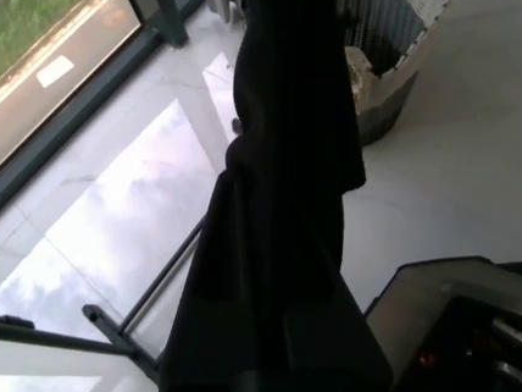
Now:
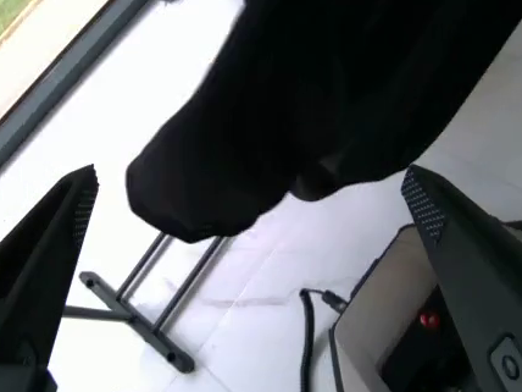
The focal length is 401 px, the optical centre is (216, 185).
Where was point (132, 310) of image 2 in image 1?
[134, 346]
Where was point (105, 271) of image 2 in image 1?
[108, 305]
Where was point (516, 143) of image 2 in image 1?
[502, 187]
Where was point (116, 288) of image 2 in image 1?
[119, 323]
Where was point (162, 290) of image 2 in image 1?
[163, 324]
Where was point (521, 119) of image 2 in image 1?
[506, 165]
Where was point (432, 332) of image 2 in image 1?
[432, 370]
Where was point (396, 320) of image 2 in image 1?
[397, 357]
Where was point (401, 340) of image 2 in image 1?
[403, 377]
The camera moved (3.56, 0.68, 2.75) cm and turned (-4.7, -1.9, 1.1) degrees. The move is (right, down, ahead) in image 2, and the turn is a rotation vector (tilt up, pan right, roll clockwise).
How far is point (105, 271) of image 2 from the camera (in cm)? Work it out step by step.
Match in image 1: (108, 305)
Lens distortion: small
With the camera's turn undone = (108, 305) rotated by (4.7, 1.9, -1.1) degrees = (126, 271)
Shift in x = 126 − 105 = 21 px
Pixels from centre = 126 − 216 = -90 px
Depth = (focal length × move right − pixels from centre × move ahead) ÷ shift = (401 × 3.56 − (-90) × 2.75) ÷ 21 = (1427.56 − (-247.5)) ÷ 21 = 1675.06 ÷ 21 = 79.8 cm
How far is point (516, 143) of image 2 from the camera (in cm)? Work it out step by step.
Match in image 1: (502, 187)
Lens distortion: small
With the camera's turn undone = (502, 187) rotated by (4.7, 1.9, -1.1) degrees = (523, 148)
Shift in x = 523 − 516 = 7 px, too small to triangulate
Depth ≈ 71.2 cm
